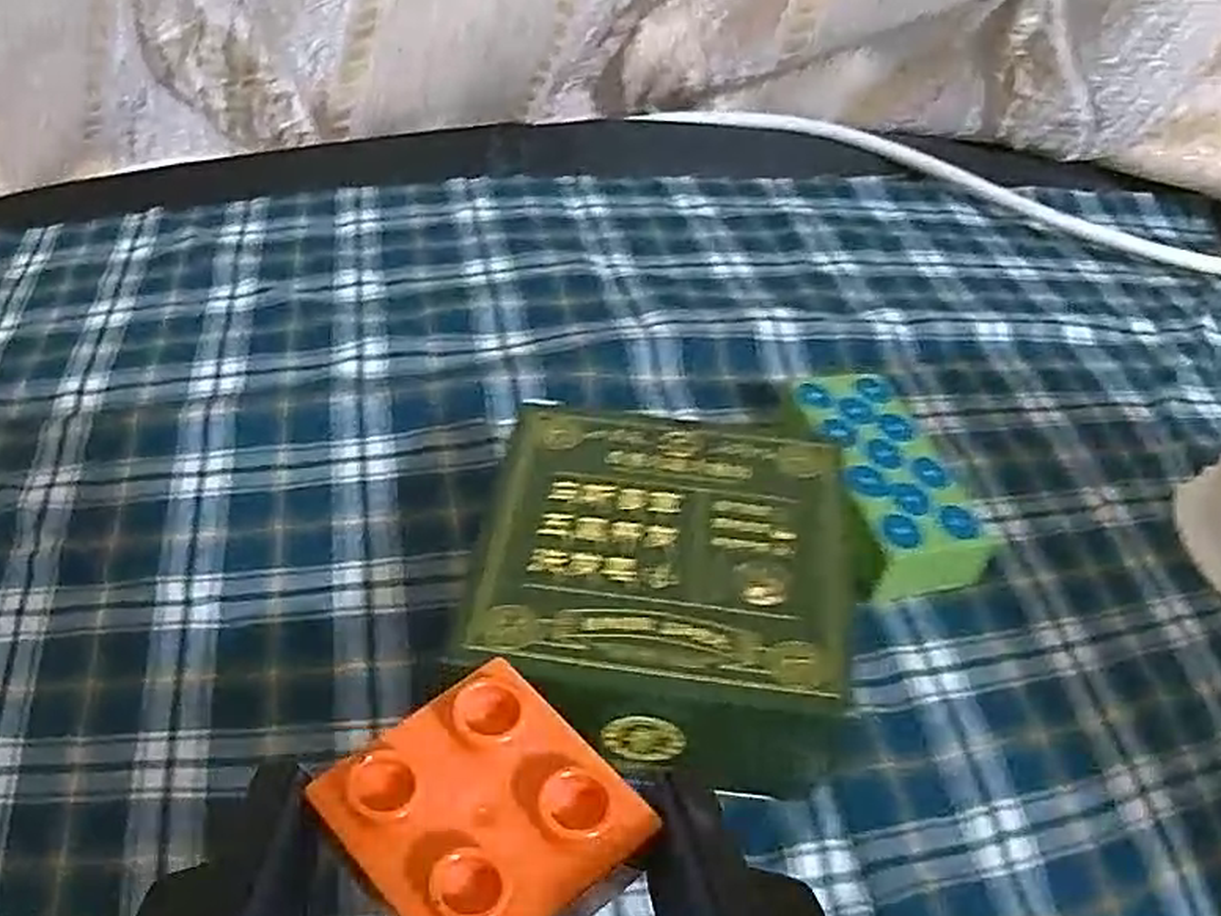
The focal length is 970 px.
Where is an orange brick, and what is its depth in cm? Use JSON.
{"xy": [483, 844], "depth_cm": 10.3}
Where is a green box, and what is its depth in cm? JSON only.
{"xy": [671, 597], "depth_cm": 15.6}
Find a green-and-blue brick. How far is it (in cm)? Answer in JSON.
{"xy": [899, 495], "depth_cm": 19.8}
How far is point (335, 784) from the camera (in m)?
0.11
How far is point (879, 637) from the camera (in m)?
0.19
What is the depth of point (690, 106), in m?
0.35
